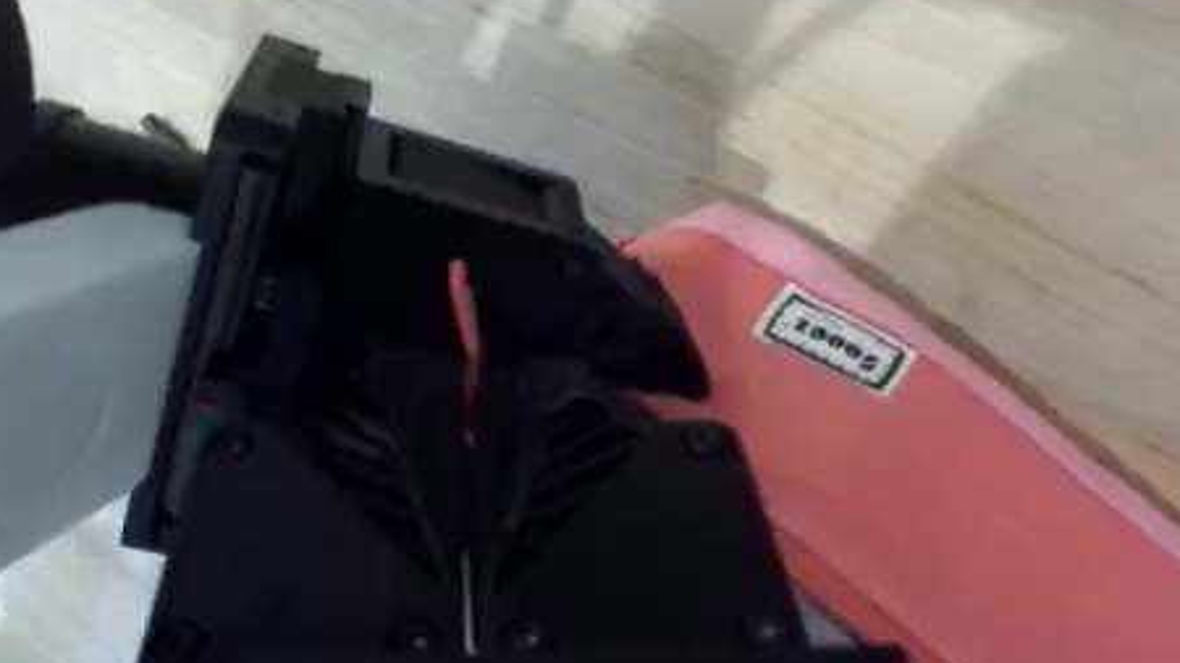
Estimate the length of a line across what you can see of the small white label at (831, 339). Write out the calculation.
Real span ~ 3.8 cm
Endpoints: (766, 307), (904, 376)
Span in pixels = sqrt((904 - 766)**2 + (376 - 307)**2) = 154 px
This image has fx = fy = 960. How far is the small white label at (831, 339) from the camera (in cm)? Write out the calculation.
Distance = focal length * real span / span in pixels = 960 * 3.8 / 154 = 23.7 cm
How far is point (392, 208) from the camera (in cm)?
18.1
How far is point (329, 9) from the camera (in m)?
0.34
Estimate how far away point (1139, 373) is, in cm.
25.6
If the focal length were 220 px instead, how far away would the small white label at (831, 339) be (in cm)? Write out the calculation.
Distance = focal length * real span / span in pixels = 220 * 3.8 / 154 = 5.4 cm
